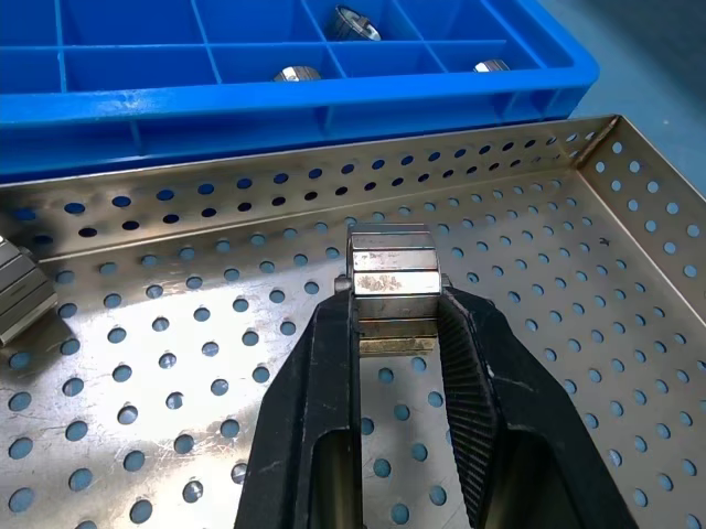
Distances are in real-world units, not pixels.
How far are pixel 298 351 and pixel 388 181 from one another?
137 millimetres

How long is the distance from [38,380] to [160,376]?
37 mm

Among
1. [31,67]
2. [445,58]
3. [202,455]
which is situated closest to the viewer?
[202,455]

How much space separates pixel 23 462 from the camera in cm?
12.5

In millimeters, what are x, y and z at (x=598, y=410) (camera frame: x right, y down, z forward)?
(101, 59, 173)

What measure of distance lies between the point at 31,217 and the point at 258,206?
0.258 feet

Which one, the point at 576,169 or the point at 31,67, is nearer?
the point at 31,67

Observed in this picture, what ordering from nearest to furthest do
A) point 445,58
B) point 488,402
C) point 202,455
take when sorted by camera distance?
point 488,402, point 202,455, point 445,58

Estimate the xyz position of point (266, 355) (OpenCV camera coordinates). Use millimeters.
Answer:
(-30, 33, 158)

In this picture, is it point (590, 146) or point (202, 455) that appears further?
point (590, 146)

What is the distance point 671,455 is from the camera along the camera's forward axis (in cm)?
16.8

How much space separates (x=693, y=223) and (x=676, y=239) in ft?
0.035

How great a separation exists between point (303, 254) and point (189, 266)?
0.046 metres

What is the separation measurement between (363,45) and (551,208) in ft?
0.424

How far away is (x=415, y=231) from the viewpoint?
110 millimetres

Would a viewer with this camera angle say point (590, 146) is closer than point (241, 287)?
No

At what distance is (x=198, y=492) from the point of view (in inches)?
5.18

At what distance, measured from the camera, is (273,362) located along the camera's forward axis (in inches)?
6.21

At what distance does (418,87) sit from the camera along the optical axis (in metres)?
0.172

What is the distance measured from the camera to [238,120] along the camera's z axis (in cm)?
15.6

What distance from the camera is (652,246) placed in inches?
8.76

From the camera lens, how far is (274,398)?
66 mm

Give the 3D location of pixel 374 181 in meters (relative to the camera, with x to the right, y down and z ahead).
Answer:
(0.012, -0.037, 0.195)
